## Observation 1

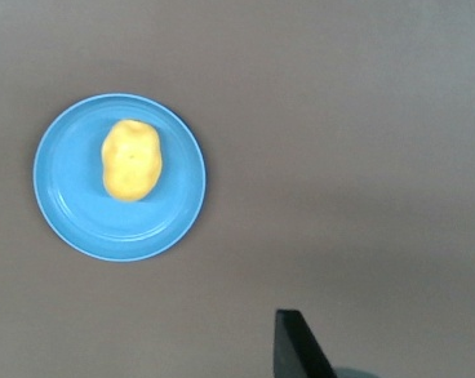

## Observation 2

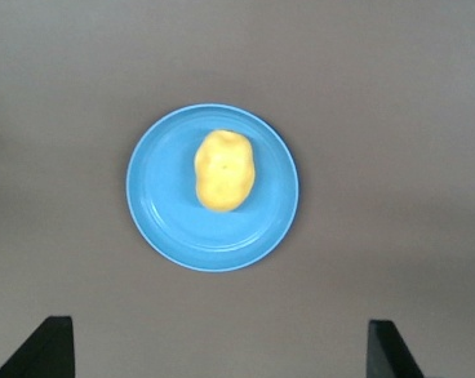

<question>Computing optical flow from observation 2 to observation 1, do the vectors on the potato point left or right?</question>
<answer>Left.</answer>
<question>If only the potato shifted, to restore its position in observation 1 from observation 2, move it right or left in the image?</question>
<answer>Left.</answer>
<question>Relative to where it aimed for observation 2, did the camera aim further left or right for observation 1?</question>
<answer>Right.</answer>
